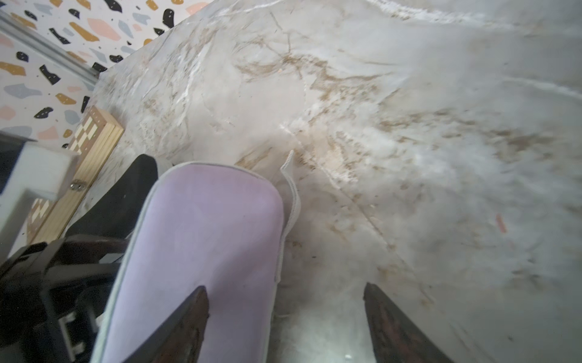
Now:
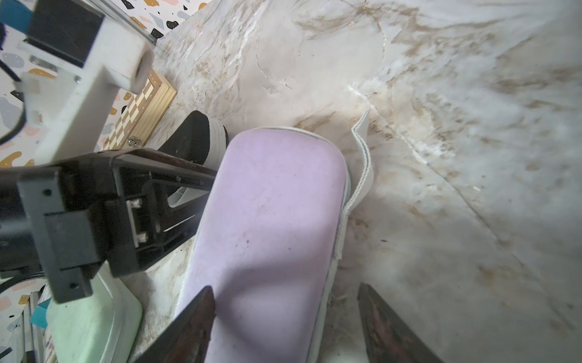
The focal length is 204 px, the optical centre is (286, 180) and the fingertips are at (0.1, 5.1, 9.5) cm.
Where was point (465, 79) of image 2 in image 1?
[360, 120]
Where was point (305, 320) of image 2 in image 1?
[254, 343]
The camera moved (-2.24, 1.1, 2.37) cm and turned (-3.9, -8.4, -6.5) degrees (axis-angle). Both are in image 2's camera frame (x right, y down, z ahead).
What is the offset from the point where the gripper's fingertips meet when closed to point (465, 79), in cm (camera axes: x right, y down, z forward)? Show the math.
Match in image 1: (360, 120)
Lens distortion: small
Without the rotation = (360, 120) rotated by (3.9, 8.4, 6.5) degrees = (406, 111)
Disparity in x = 406 - 465 = -59 px
Pixels from centre = 406 - 286 = 120 px
Depth = (focal length * move right - pixels from centre * move ahead) / disparity = (204 * (-2.24) - 120 * 2.37) / (-59) = (-456.96 - 284.4) / (-59) = -741.36 / (-59) = 12.6 cm
Right of the camera ~ 11.1 cm
Down from the camera ~ -5.8 cm
Offset = (right, down, depth) - fingertips = (11.1, -5.8, 12.6) - (0.1, 5.1, 9.5) = (11.0, -10.9, 3.1) cm
Between the fingers? no
